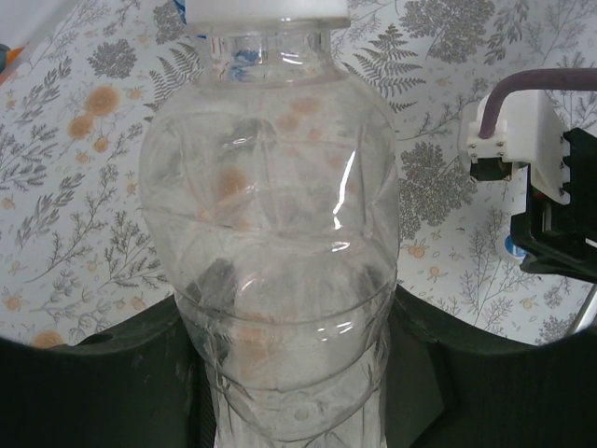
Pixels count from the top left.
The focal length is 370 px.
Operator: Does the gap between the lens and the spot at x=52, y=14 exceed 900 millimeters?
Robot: no
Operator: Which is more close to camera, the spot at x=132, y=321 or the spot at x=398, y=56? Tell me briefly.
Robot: Going with the spot at x=132, y=321.
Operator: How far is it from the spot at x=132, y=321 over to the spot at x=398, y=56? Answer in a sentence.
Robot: It comes to 447 millimeters.
